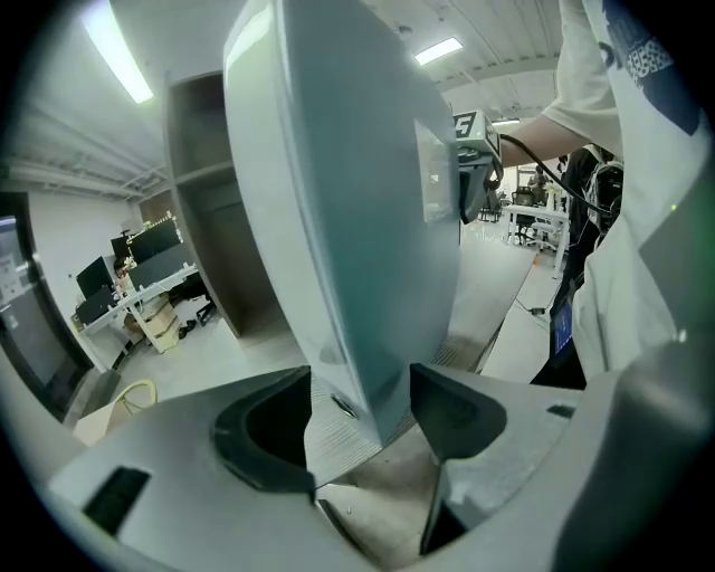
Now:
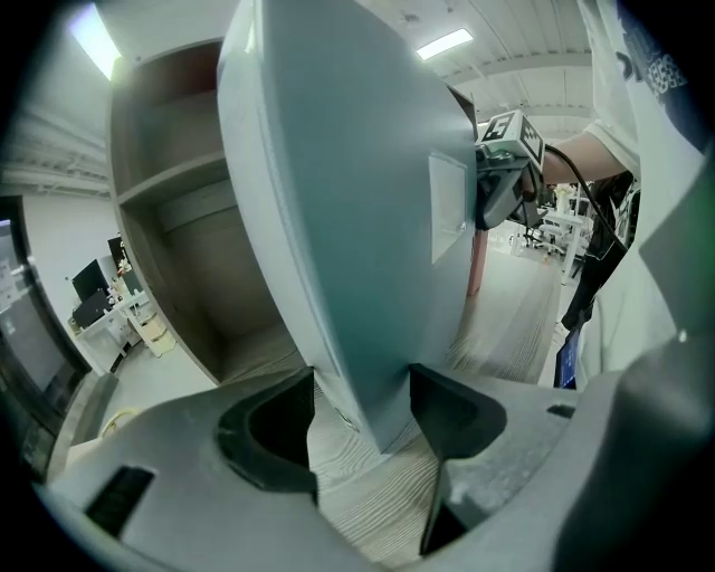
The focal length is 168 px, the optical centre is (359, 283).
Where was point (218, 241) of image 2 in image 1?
[246, 223]
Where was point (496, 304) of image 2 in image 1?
[468, 273]
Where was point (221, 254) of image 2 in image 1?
[248, 233]
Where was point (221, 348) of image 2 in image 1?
[241, 311]
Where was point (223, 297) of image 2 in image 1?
[247, 268]
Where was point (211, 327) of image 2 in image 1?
[234, 294]
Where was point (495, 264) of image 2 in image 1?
[473, 248]
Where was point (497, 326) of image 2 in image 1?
[467, 286]
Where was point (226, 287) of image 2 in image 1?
[249, 260]
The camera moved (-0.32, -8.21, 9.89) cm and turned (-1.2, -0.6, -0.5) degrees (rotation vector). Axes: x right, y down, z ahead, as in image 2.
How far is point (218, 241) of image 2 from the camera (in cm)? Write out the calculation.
Match in image 1: (246, 223)
Lens distortion: too large to triangulate
Depth by eye ~ 27.4 cm
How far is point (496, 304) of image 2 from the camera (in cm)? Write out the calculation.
Match in image 1: (468, 273)
Lens distortion: too large to triangulate
Depth by eye ~ 32.2 cm
